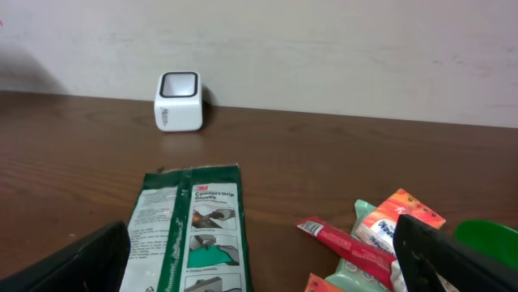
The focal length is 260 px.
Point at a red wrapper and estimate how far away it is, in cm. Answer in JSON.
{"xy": [371, 259], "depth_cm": 24.3}
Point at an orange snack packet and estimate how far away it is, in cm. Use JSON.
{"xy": [375, 230], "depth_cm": 25.4}
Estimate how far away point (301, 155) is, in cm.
46.1
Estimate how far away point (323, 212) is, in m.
0.345
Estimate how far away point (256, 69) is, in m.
0.583
